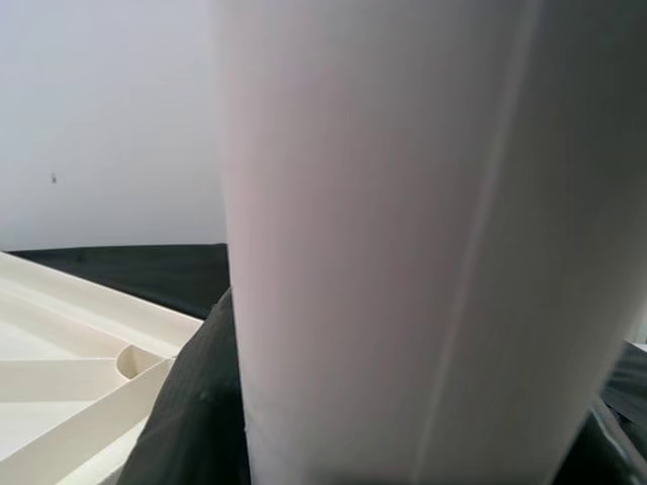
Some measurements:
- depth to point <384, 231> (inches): 2
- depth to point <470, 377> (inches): 2
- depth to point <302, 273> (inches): 2
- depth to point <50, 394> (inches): 11
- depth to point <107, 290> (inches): 15
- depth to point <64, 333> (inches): 13
